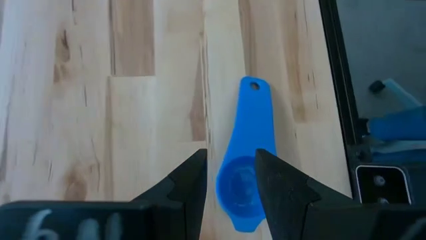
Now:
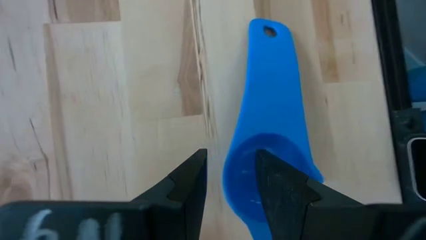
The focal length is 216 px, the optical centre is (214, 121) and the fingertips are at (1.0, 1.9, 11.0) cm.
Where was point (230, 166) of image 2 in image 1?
[222, 178]
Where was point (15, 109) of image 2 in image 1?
[83, 130]
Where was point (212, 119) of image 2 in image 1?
[211, 144]
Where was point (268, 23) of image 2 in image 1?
[254, 80]
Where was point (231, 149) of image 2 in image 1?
[223, 165]
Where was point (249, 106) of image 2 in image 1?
[237, 136]
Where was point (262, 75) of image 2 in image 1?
[247, 115]
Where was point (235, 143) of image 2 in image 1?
[226, 161]
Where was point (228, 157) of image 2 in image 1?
[220, 171]
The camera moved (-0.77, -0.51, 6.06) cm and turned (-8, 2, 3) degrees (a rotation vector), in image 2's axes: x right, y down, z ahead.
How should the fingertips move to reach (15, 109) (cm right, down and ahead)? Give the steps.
Same point in image 1: (83, 130)
Lens distortion: small
Corrected for the turn = (83, 130) rotated by (8, -2, -3) degrees = (72, 107)
Parallax in x = 72 − 15 = 57 px
Pixels from centre = 72 − 214 = -142 px
Depth = (focal length × move right − pixels from centre × move ahead) / parallax = (216 × (-0.77) − (-142) × 6.06) / 57 = (-166.32 − (-860.52)) / 57 = 694.2 / 57 = 12.2 cm
Right of the camera ≈ -11.4 cm
Down from the camera ≈ -0.7 cm
Offset = (right, down, depth) − fingertips = (-11.4, -0.7, 12.2) − (1.0, 1.9, 11.0) = (-12.4, -2.6, 1.2) cm
Between the fingers? no
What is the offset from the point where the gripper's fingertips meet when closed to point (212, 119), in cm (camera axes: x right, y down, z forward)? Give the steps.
Same point in image 1: (211, 144)
Lens distortion: small
Corrected for the turn = (211, 144) rotated by (8, -2, -3) degrees = (204, 114)
Parallax in x = 204 − 212 = -8 px, too small to triangulate
Depth ≈ 14.0 cm
Right of the camera = (x − centre x) × depth / focal length = (212 − 214) × 14.0 / 216 = -0.1 cm
Down from the camera = (y − centre y) × depth / focal length = (119 − 121) × 14.0 / 216 = -0.1 cm
Offset = (right, down, depth) − fingertips = (-0.1, -0.1, 14.0) − (1.0, 1.9, 11.0) = (-1.1, -2.0, 3.0) cm
Between the fingers? no
